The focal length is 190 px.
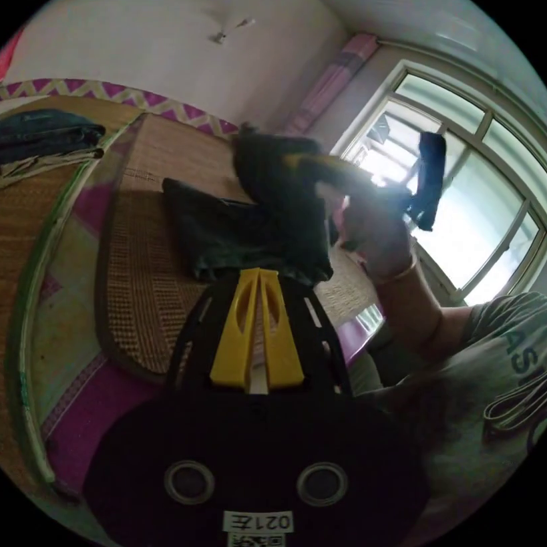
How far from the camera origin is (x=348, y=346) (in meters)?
0.479

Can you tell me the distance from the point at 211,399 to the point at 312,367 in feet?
0.128

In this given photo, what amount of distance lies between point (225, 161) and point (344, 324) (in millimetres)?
1162

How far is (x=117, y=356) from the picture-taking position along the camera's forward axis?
15.9 cm

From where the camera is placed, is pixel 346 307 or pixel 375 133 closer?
pixel 346 307

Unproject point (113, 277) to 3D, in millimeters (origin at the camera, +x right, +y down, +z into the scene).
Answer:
(-234, 7, 215)

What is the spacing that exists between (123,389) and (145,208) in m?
0.373

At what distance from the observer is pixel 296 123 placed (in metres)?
1.887

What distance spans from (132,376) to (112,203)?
0.355m

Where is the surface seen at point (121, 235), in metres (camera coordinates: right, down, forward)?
(-0.275, -0.068, 0.270)

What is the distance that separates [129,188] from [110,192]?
0.164 ft

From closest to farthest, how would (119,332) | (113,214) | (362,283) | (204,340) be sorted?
1. (204,340)
2. (119,332)
3. (113,214)
4. (362,283)

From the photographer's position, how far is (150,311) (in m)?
0.226

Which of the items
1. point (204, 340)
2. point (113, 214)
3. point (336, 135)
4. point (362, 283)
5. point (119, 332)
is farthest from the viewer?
point (336, 135)

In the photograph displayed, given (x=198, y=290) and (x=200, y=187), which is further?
(x=200, y=187)

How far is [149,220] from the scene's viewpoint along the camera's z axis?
34.1cm

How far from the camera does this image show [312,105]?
1.722 meters

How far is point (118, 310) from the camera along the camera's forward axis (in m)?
0.194

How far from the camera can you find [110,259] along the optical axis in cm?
22.9

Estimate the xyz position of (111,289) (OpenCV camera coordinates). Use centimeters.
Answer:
(-22.5, 2.4, 20.4)

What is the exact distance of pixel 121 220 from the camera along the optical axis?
0.946ft

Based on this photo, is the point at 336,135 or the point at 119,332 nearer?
the point at 119,332

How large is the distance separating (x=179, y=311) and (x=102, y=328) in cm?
11.3
